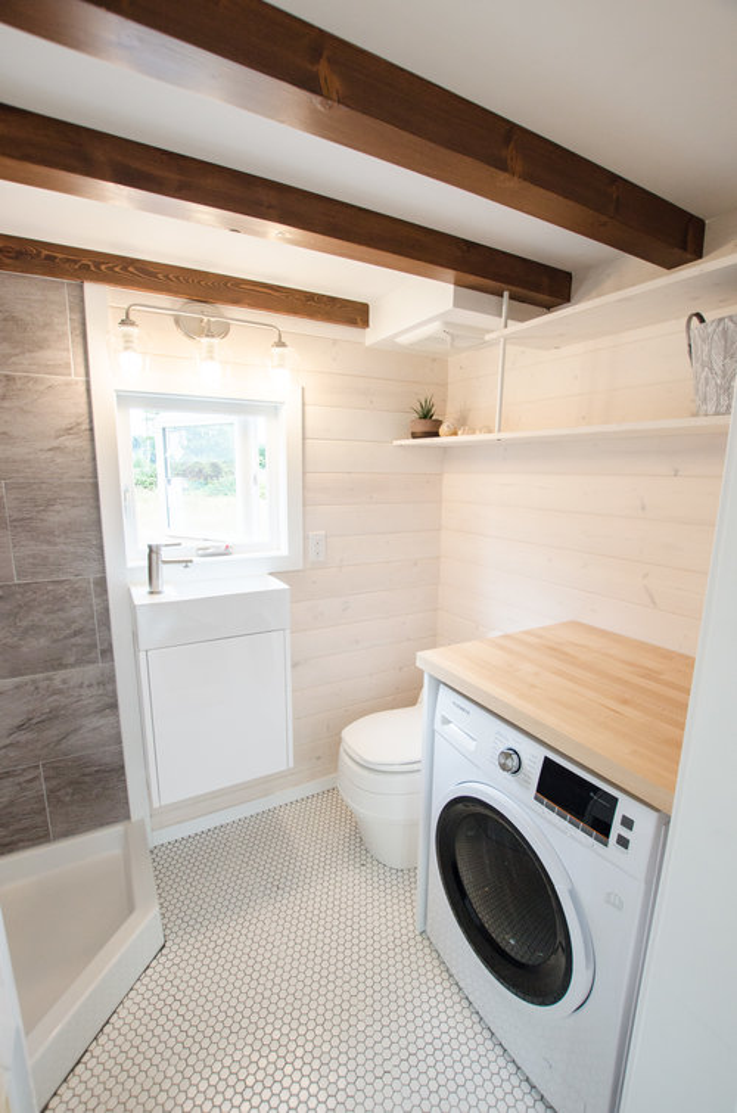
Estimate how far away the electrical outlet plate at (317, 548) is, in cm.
210.0
